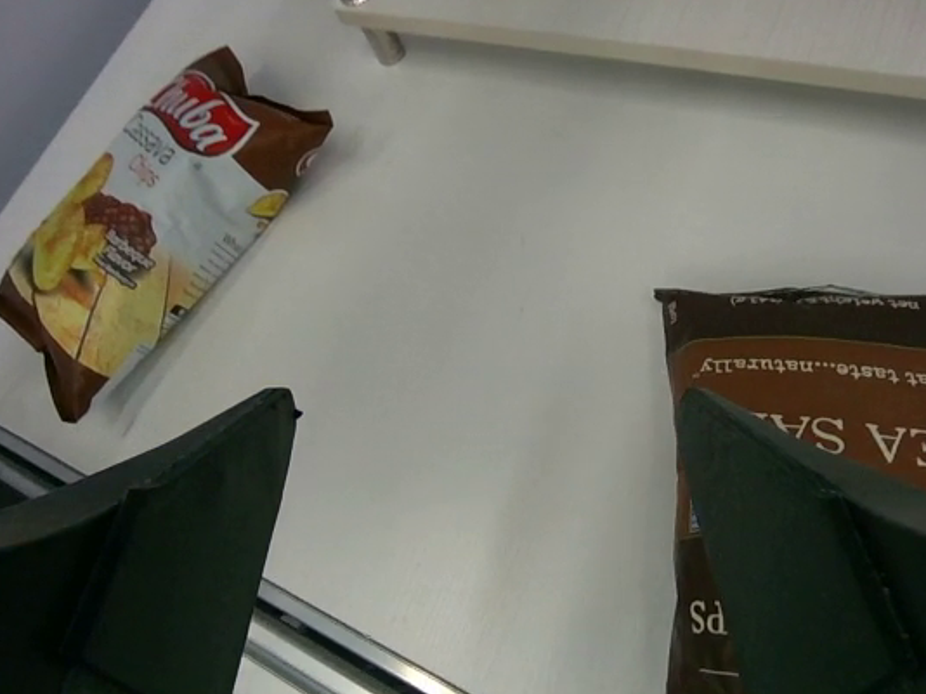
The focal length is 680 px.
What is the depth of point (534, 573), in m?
0.370
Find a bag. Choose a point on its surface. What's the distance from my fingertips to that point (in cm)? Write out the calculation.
Where the fingertips would meet: pixel (482, 406), depth ~ 14.9 cm
Bag: pixel (196, 176), depth ~ 46.6 cm
Forward = object depth - fingertip depth = 46.6 - 14.9 = 31.7 cm
Right of the fingertips ~ -20.1 cm
Down from the fingertips ~ -11.7 cm
Distance = sqrt(forward**2 + right**2 + down**2) = sqrt(31.7**2 + (-20.1)**2 + (-11.7)**2) = 39.3 cm
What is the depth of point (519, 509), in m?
0.386
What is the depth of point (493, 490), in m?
0.395
